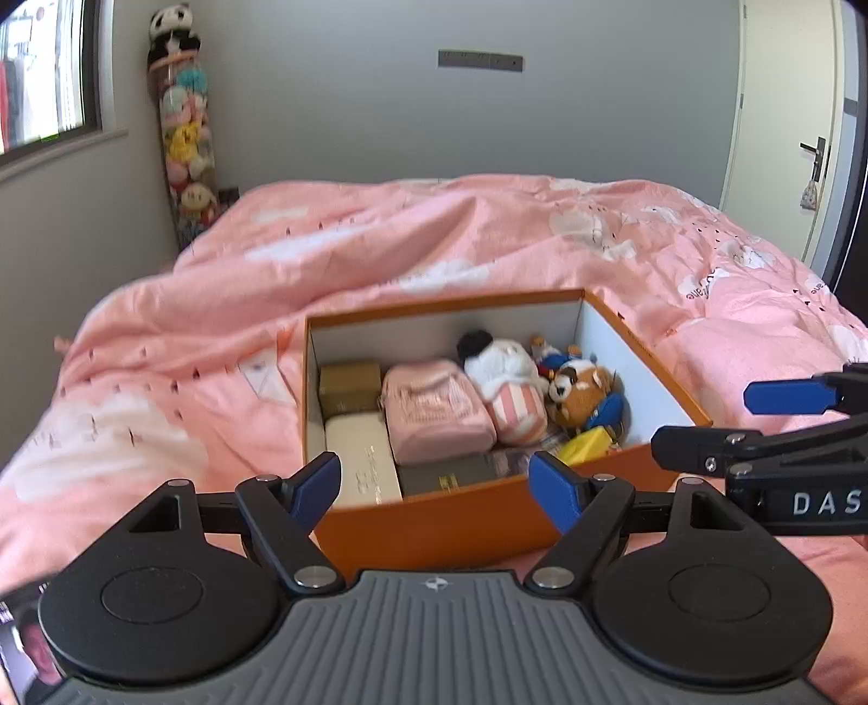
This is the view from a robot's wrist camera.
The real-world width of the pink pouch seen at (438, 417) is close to 0.086 m.
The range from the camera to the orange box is 0.244 m.
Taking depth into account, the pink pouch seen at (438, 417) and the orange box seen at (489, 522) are 0.119 m apart.
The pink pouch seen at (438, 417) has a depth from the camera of 0.344 m.
